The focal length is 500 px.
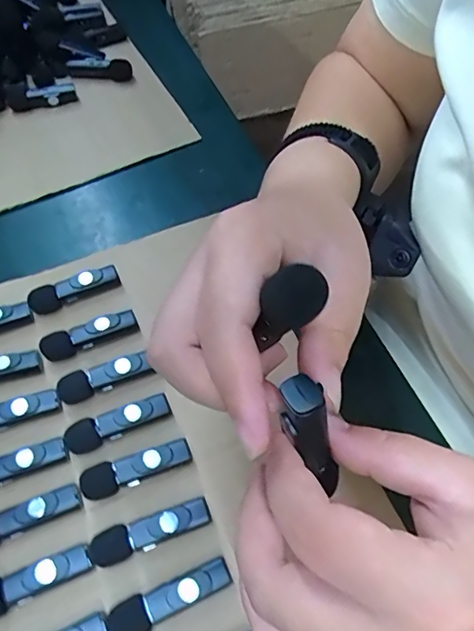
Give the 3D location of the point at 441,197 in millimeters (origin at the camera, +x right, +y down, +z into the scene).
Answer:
(104, -60, 255)

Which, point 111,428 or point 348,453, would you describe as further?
point 111,428

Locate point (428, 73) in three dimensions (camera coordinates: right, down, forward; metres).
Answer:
(0.129, -0.162, 0.336)

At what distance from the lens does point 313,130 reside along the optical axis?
28.6 centimetres

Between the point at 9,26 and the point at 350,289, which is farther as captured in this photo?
the point at 9,26

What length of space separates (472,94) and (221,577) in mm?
266

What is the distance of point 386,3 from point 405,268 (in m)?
0.157

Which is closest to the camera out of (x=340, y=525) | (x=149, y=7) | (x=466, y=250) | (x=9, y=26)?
(x=340, y=525)

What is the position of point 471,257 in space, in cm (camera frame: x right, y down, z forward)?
(11.1, -2.8, 23.6)

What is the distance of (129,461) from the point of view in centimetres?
29.4

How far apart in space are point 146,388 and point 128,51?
37.5 cm

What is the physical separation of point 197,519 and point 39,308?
0.188m

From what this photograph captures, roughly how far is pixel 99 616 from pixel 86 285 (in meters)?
0.208

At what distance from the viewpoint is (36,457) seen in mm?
294

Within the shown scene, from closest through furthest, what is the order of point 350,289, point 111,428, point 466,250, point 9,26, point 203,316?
point 203,316
point 350,289
point 466,250
point 111,428
point 9,26

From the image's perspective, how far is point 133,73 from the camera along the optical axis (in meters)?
0.504

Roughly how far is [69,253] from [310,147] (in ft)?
0.697

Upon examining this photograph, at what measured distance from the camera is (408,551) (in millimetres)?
143

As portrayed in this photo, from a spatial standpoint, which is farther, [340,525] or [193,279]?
[193,279]

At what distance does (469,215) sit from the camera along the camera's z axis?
234 millimetres

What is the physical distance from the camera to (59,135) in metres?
0.481

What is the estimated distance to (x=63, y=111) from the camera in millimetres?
484

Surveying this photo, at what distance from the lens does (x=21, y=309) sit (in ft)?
1.154
